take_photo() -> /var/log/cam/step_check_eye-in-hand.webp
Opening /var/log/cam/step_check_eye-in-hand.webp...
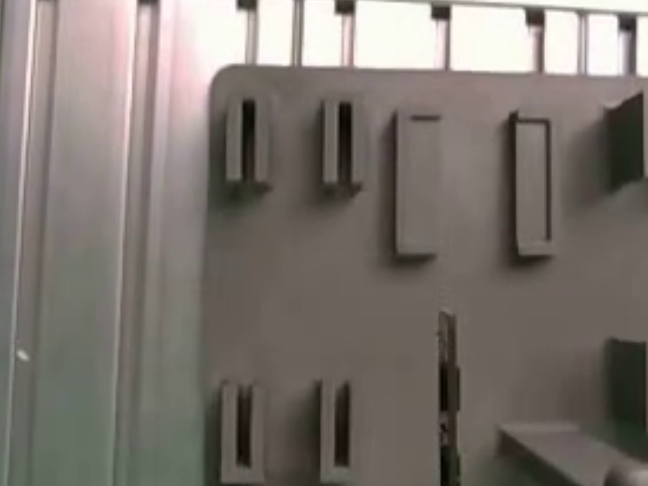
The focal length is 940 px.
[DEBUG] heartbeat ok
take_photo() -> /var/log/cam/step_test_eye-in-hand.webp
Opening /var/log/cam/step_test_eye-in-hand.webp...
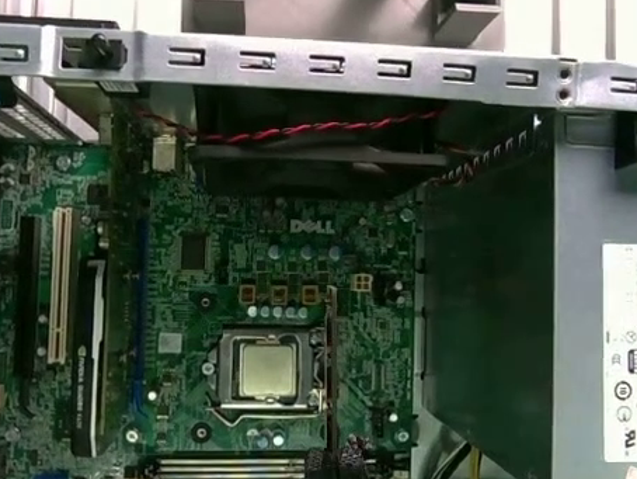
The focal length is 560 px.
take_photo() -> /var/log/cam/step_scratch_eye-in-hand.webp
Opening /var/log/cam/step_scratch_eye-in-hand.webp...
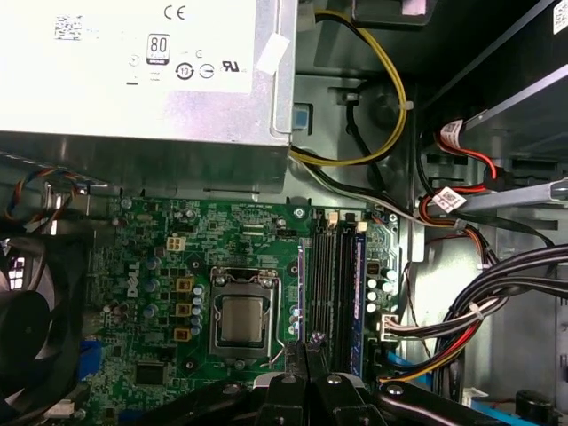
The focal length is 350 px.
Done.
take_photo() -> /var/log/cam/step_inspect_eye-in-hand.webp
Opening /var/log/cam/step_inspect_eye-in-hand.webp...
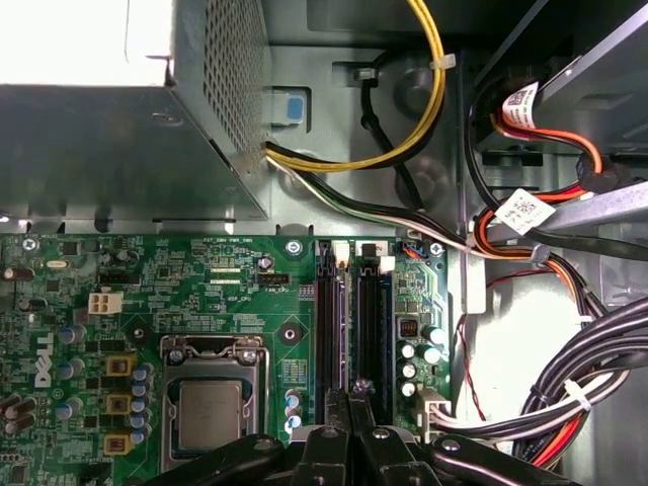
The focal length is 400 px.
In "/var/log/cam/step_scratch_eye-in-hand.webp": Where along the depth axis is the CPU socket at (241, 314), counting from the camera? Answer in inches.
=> 10.2 inches.
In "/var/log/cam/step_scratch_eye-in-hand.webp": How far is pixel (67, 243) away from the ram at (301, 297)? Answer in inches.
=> 6.2 inches.
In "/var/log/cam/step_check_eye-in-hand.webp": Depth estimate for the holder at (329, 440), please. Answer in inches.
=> 13.4 inches.
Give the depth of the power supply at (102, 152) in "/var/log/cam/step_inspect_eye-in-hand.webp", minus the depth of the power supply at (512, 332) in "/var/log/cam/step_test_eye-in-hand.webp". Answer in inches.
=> -5.1 inches.
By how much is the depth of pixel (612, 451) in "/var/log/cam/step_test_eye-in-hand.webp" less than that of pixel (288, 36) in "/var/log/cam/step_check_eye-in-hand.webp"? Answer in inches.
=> 7.1 inches.
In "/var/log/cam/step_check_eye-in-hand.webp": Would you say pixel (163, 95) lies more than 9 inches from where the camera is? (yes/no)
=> Yes.
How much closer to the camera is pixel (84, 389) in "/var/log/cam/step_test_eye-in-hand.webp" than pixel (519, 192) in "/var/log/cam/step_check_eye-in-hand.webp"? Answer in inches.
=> 4.6 inches.
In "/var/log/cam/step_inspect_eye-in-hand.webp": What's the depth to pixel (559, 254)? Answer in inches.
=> 7.7 inches.
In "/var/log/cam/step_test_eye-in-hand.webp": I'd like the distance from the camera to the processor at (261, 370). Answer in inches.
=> 12.5 inches.
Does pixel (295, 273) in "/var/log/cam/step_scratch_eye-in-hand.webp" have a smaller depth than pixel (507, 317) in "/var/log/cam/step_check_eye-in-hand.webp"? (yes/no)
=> Yes.
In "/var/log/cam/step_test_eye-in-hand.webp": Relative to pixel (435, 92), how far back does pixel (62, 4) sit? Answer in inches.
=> 6.0 inches.
